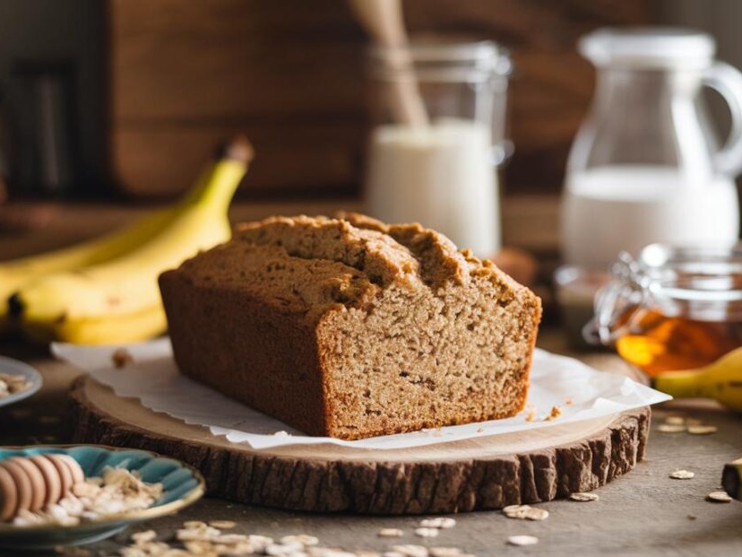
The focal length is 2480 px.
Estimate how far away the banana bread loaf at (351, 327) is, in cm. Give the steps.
Edge pixels: (167, 322), (540, 322)
True span ~ 17.6 cm
Span in the image = 540 - 167 = 373 px
Depth = focal length * true span / span in the image = 2480 * 17.6 / 373 = 117.0 cm
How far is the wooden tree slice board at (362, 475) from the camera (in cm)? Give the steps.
Edge pixels: (75, 435), (639, 464)
True span ~ 25.4 cm
Span in the image = sqrt((639 - 75)**2 + (464 - 435)**2) = 565 px
Depth = focal length * true span / span in the image = 2480 * 25.4 / 565 = 111.5 cm
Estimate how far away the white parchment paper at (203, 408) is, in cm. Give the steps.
Edge pixels: (97, 381), (668, 401)
True span ~ 27.8 cm
Span in the image = sqrt((668 - 97)**2 + (401 - 381)**2) = 571 px
Depth = focal length * true span / span in the image = 2480 * 27.8 / 571 = 120.7 cm
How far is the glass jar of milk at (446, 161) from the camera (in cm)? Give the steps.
Edge pixels: (484, 40), (479, 257)
True span ~ 13.1 cm
Span in the image = sqrt((484 - 479)**2 + (257 - 40)**2) = 217 px
Depth = focal length * true span / span in the image = 2480 * 13.1 / 217 = 149.7 cm
